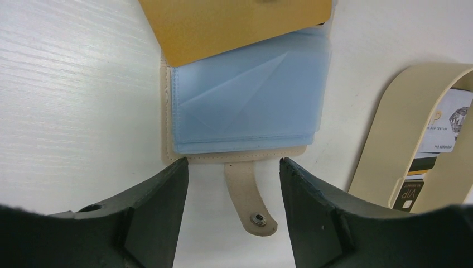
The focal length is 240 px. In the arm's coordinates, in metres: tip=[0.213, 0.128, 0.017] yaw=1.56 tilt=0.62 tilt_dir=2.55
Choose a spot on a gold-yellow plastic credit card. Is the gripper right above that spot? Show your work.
Gold-yellow plastic credit card: pixel (202, 28)
Spot straight below the gripper: (227, 155)
Offset right in the image ≈ -0.016 m
Offset up in the image ≈ 0.076 m
Image right, in the arm's axes = (cos(yaw), sin(yaw)) = (cos(1.56), sin(1.56)) = (0.011, 1.000)
Image up, in the arm's axes = (-sin(yaw), cos(yaw)) = (-1.000, 0.011)
Move = offset right × image right + offset up × image up = -0.016 × (0.011, 1.000) + 0.076 × (-1.000, 0.011) = (-0.076, -0.015) m
Target = tip + move = (0.213, 0.128) + (-0.076, -0.015) = (0.137, 0.113) m
Distance to move = √((-0.076)² + (-0.015)²) = 0.077 m
Lined up (within 0.02 m)? 0.077 ≥ 0.02, so no
